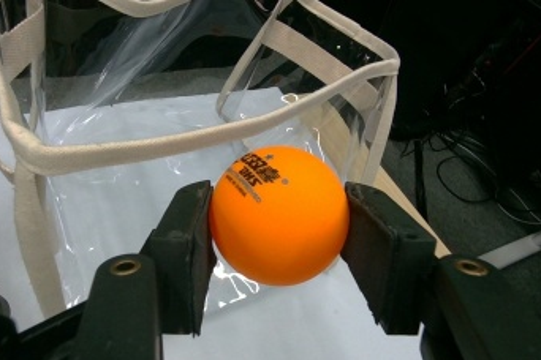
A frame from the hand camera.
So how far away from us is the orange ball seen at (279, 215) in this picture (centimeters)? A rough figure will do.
Around 7 centimeters.
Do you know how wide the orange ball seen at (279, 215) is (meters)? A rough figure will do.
Close to 0.03 meters.
